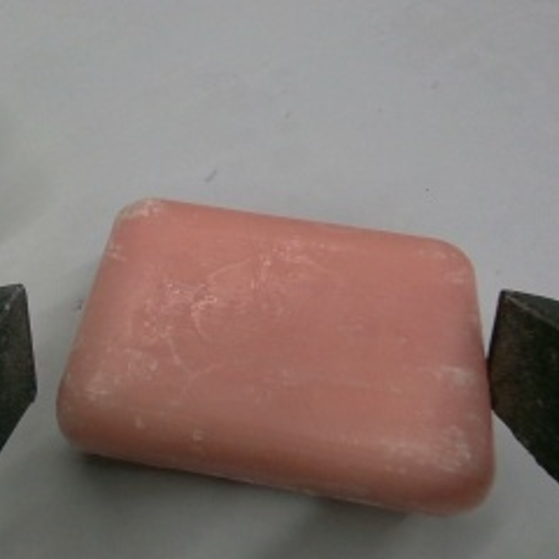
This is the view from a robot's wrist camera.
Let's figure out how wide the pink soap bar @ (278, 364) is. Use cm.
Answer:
4.6
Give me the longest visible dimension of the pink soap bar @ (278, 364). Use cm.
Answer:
6.7
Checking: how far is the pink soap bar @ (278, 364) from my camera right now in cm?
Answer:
7.9
